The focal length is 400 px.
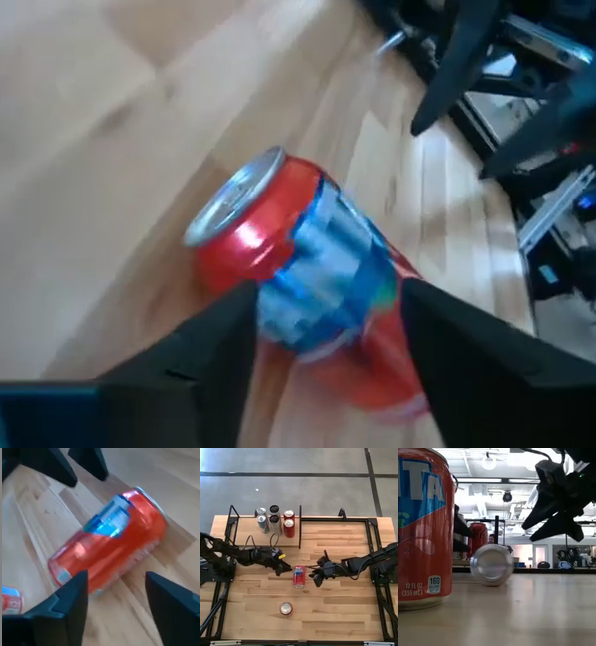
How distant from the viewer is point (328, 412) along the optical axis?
0.630 ft

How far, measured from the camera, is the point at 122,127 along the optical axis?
6.88 inches

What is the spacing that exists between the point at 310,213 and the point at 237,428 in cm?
7.2

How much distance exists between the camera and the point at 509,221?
1.877ft

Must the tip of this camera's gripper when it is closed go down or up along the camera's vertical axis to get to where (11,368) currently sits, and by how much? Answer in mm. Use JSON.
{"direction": "down", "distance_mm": 22}

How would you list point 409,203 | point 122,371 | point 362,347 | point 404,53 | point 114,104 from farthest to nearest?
1. point 404,53
2. point 409,203
3. point 114,104
4. point 362,347
5. point 122,371

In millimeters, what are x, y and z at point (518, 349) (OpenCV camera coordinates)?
(37, 21, 66)

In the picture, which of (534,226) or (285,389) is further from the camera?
(534,226)

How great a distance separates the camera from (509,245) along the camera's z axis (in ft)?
1.714

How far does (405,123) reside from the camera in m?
0.428

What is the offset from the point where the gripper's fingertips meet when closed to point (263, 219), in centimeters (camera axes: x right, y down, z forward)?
(-2.1, -2.2, 2.4)

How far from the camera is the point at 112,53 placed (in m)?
0.187

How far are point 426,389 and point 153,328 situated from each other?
102mm

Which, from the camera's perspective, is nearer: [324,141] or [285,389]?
[285,389]

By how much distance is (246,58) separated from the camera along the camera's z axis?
10.40 inches

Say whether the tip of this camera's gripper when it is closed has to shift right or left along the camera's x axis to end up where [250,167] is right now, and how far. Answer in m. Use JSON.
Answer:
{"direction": "left", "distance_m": 0.028}

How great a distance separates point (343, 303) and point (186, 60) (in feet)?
0.533

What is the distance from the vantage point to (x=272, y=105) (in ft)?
0.868

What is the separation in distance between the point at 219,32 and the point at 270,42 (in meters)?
0.052

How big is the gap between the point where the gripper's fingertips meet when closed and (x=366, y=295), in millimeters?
39

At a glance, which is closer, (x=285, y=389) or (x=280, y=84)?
(x=285, y=389)

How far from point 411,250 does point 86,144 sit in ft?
0.800

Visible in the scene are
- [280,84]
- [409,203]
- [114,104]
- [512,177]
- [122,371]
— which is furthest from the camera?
[512,177]

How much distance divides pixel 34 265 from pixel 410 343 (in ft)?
0.389

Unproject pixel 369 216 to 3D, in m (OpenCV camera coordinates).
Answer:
(0.052, -0.006, 0.296)

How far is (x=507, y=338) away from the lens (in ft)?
0.229

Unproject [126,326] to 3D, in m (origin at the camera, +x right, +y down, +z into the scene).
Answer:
(-0.061, 0.037, 0.143)
